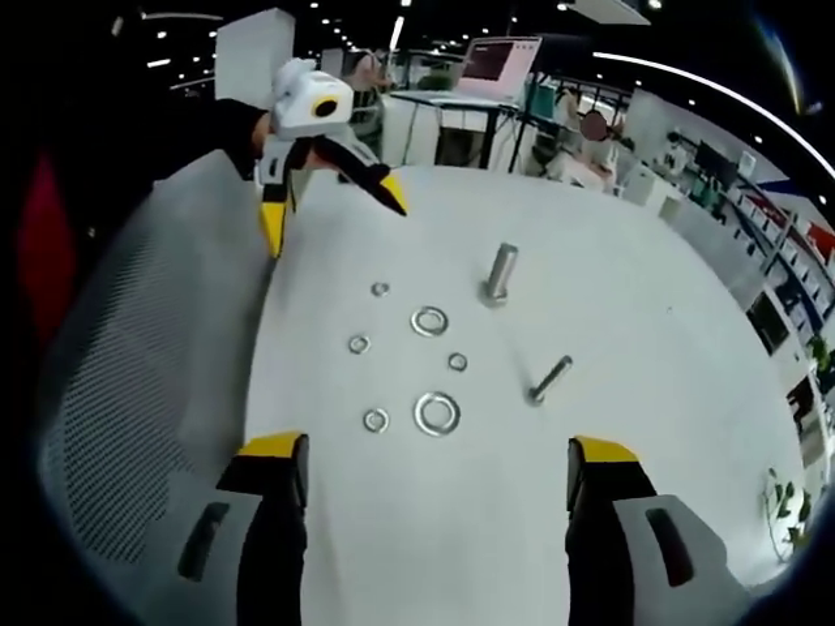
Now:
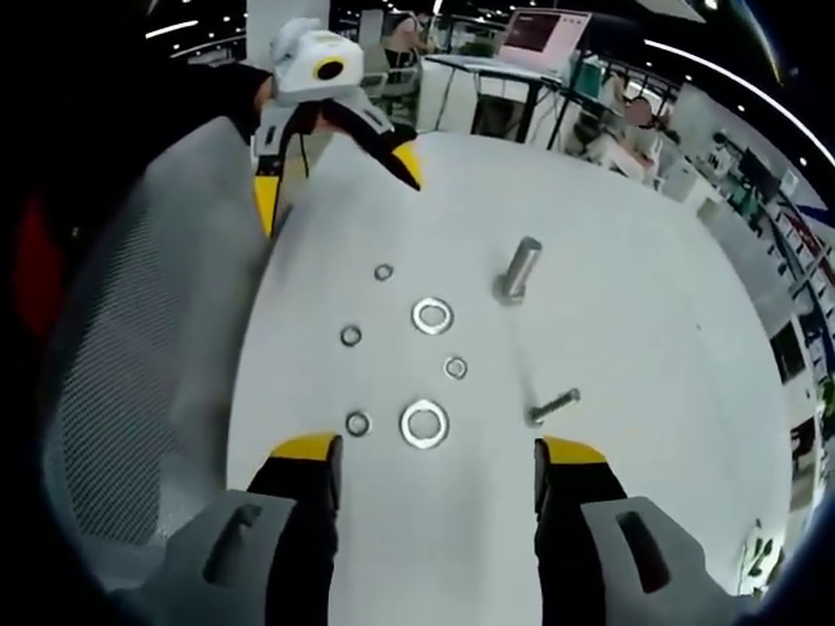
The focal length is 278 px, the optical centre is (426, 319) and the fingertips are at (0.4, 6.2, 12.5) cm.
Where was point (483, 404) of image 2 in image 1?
[487, 392]
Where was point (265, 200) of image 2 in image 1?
[273, 223]
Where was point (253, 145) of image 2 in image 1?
[258, 175]
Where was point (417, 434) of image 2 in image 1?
[431, 423]
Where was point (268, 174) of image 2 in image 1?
[274, 200]
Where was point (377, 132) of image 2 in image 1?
[365, 165]
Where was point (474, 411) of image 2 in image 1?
[480, 399]
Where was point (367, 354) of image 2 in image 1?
[374, 358]
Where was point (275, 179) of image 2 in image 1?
[281, 205]
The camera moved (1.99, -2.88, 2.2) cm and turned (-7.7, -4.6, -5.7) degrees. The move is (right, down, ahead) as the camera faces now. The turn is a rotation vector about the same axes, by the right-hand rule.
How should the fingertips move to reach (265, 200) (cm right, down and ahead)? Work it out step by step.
Same point in image 1: (273, 223)
Lens distortion: too large to triangulate
Depth ≈ 17.4 cm
Right of the camera ≈ -12.5 cm
Down from the camera ≈ -9.2 cm
From the fingertips = (right, down, depth) - fingertips = (-12.5, -9.2, 17.4) - (0.4, 6.2, 12.5) = (-12.9, -15.4, 4.9) cm
Is that point where the fingertips would close? no
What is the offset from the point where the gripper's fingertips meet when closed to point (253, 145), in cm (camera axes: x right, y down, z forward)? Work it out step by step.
Same point in image 1: (258, 175)
Lens distortion: too large to triangulate
Depth ≈ 16.7 cm
Right of the camera ≈ -14.7 cm
Down from the camera ≈ -14.8 cm
From the fingertips = (right, down, depth) - fingertips = (-14.7, -14.8, 16.7) - (0.4, 6.2, 12.5) = (-15.1, -21.0, 4.2) cm
Is that point where the fingertips would close? no
